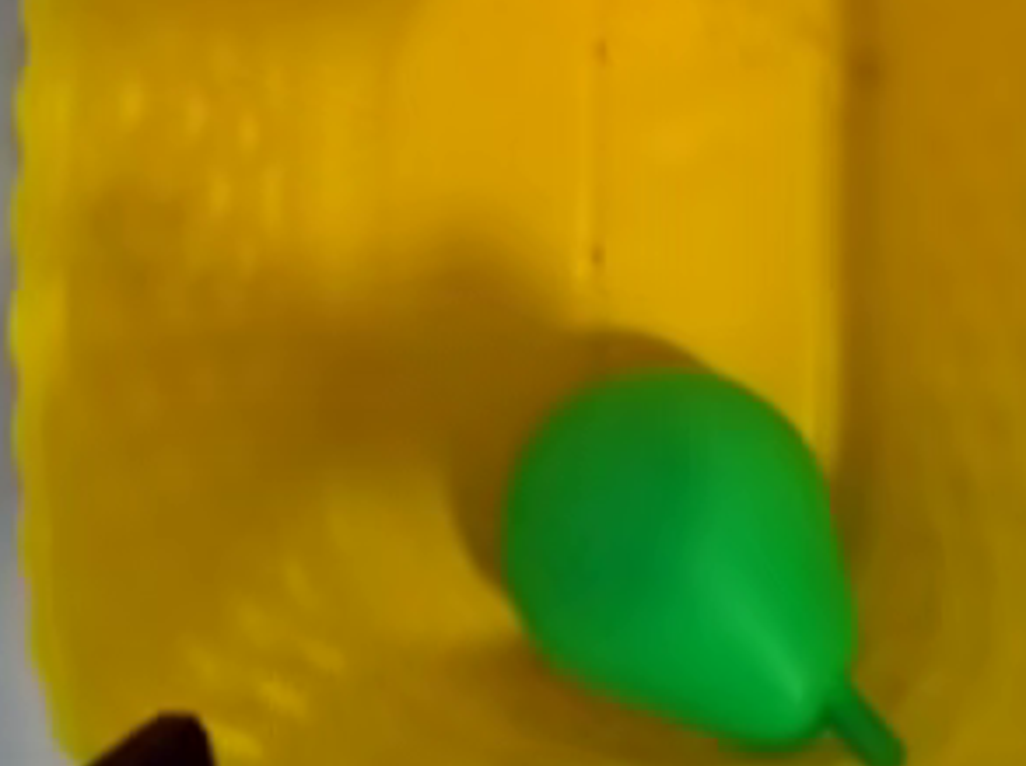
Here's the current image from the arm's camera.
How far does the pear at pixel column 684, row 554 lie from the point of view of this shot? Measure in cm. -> Approx. 24.7 centimeters
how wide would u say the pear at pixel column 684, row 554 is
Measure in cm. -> Approx. 6.3 centimeters
